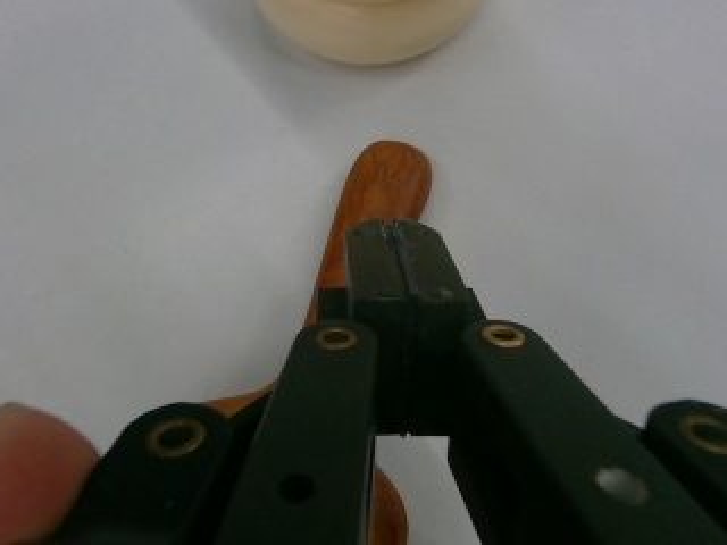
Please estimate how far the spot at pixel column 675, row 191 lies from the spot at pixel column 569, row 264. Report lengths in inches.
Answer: They're about 2.2 inches apart.
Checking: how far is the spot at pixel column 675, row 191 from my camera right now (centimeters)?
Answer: About 19.8 centimeters.
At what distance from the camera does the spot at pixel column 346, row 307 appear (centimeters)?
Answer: Around 9.1 centimeters.
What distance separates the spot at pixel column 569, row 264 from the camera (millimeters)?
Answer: Around 189 millimeters.
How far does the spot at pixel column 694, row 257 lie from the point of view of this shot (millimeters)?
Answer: Roughly 190 millimeters.
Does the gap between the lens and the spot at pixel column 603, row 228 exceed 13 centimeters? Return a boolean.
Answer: true
